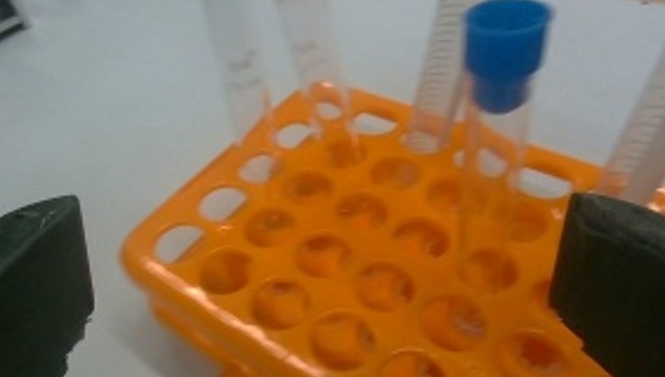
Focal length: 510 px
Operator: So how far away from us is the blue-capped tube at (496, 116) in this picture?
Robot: 11.7 cm.
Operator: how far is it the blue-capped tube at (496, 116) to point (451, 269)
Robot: 5.8 cm.
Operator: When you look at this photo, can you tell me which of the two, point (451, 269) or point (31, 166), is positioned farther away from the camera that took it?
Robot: Point (31, 166).
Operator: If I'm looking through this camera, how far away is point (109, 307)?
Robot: 21.1 cm.
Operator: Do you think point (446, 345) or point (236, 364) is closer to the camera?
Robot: Point (446, 345).
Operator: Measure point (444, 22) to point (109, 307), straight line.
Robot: 17.3 cm.
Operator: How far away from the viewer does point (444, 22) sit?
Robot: 17.0 cm.
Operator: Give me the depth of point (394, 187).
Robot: 18.8 cm.
